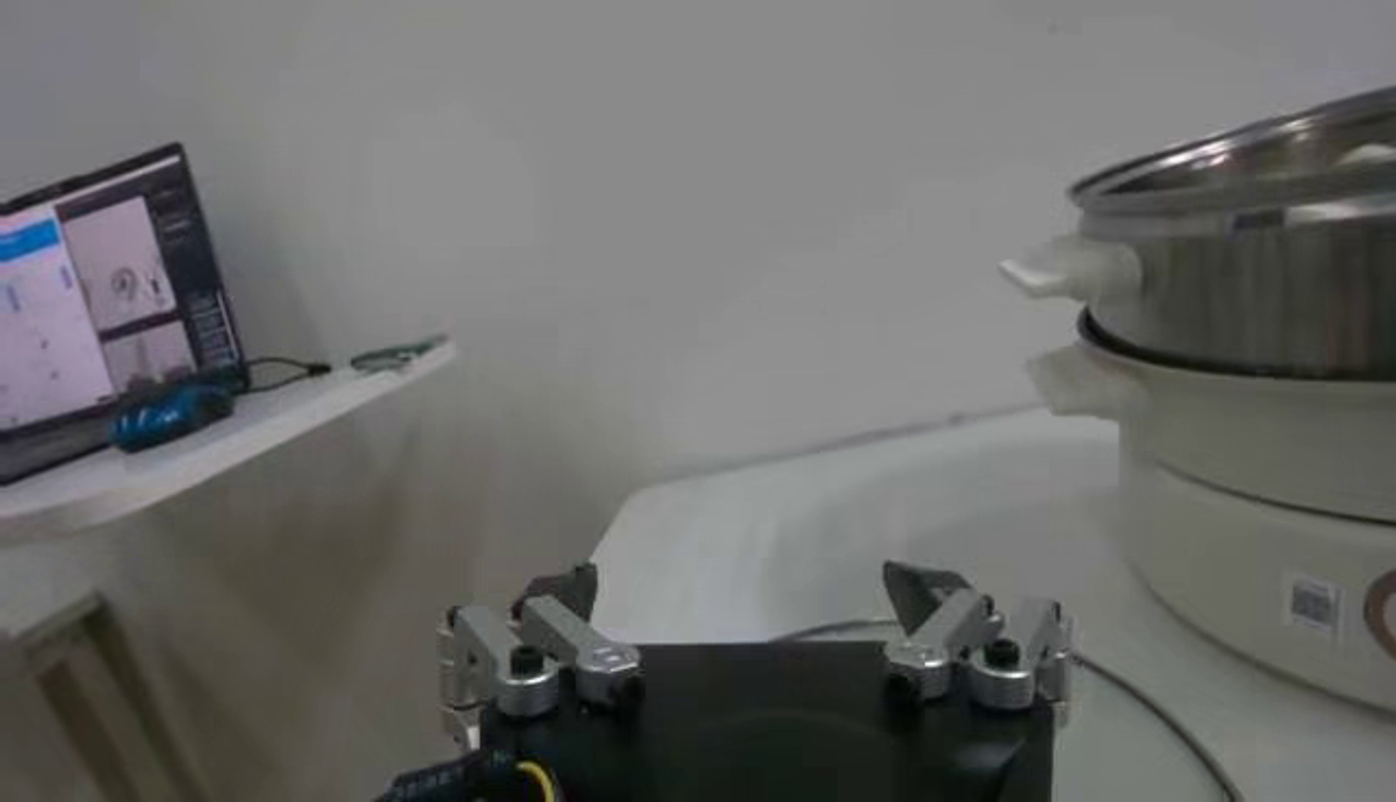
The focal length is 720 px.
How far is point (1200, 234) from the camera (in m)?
0.27
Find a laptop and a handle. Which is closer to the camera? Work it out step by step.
Laptop: at (114, 299), depth: about 77.5 cm
Handle: at (1078, 269), depth: about 31.4 cm
Comparison: 31.4 < 77.5
Closer to the camera: handle
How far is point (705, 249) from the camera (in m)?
0.71
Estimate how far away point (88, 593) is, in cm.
104.8
